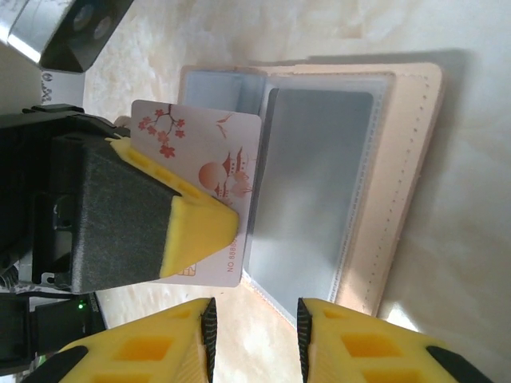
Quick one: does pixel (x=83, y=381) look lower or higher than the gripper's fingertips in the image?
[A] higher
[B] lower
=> B
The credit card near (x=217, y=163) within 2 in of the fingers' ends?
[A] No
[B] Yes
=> A
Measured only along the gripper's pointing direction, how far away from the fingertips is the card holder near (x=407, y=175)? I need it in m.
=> 0.016 m.
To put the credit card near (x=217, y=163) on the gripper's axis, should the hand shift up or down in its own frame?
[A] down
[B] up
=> B
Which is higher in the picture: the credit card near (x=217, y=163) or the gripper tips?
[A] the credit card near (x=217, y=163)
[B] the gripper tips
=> A
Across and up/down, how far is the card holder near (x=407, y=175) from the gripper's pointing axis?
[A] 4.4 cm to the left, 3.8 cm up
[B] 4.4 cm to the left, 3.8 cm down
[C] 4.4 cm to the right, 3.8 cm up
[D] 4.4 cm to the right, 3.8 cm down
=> C
